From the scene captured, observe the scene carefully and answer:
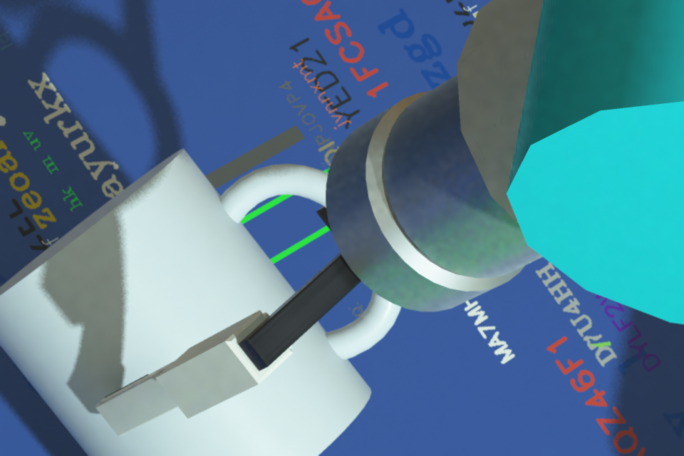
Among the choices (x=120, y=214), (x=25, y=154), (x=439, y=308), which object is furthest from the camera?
(x=25, y=154)

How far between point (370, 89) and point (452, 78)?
33.3 centimetres

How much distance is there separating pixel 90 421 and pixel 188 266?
5.8 cm

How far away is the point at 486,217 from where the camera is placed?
0.621m

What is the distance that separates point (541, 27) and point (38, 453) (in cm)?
36.2

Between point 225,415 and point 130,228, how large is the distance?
0.064m

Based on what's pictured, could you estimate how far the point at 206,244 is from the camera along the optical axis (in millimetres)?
758

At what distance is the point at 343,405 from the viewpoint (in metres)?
0.768

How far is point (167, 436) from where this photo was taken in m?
0.752

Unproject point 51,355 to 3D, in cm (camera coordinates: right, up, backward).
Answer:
(-8.9, -3.9, -75.6)

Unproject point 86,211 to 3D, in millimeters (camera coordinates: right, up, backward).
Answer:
(-94, 6, -903)

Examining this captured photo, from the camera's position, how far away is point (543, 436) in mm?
939

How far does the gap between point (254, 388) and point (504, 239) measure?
0.496ft

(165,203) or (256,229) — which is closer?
(165,203)

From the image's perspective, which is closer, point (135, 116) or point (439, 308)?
point (439, 308)

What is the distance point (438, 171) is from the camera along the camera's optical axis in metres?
0.626

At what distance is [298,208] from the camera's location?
0.937 m

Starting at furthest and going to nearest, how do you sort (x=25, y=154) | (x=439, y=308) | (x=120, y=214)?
(x=25, y=154)
(x=120, y=214)
(x=439, y=308)

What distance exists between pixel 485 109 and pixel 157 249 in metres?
0.189

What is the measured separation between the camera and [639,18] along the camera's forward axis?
51.1 centimetres

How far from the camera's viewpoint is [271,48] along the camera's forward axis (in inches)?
37.80

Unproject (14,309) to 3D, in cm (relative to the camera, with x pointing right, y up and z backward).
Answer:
(-10.0, -2.5, -75.4)
